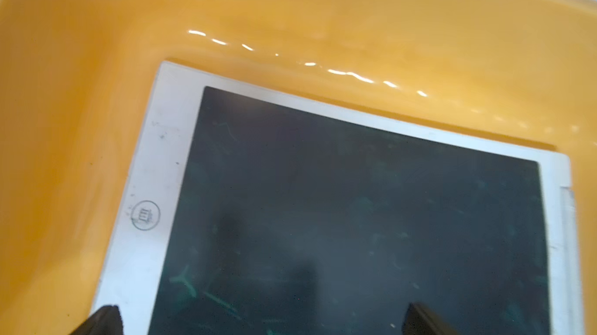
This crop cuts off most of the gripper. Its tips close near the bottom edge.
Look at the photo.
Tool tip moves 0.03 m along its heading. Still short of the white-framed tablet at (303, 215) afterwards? Yes
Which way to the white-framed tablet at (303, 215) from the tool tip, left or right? Right
